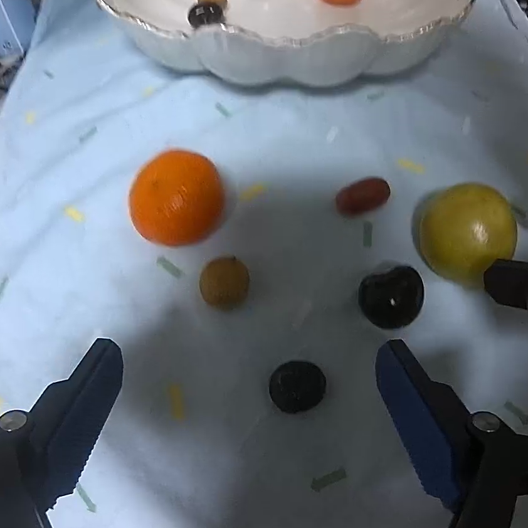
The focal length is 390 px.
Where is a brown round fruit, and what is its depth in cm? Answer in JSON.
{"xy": [225, 283], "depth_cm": 15.9}
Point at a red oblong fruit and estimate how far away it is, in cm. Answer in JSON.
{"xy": [363, 196], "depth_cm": 18.3}
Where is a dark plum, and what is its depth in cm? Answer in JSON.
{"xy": [391, 296], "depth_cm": 14.5}
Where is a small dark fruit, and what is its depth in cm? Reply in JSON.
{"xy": [297, 386], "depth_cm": 13.8}
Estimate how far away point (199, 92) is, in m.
0.24
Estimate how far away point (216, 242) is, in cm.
18.6
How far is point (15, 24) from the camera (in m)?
0.27
